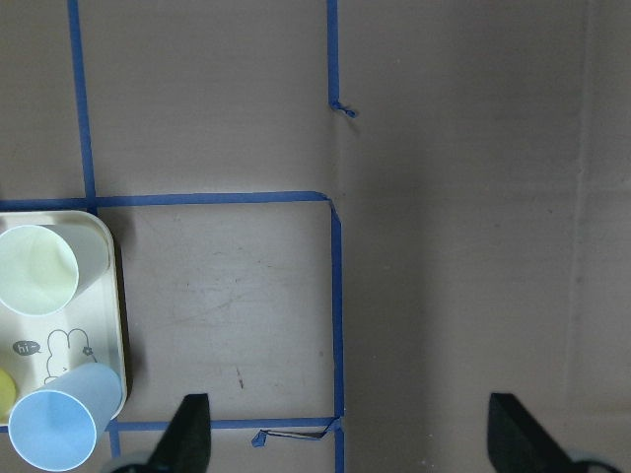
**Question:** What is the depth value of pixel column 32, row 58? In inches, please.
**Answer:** 16.9 inches

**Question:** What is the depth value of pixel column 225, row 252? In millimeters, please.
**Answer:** 459 millimeters

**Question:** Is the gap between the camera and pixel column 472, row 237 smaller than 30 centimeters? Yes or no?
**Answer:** no

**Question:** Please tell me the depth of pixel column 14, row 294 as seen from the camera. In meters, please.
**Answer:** 0.396 meters

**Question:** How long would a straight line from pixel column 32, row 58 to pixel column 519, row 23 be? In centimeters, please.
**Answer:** 45.9 centimeters

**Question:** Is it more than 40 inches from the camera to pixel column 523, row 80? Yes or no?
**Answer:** no

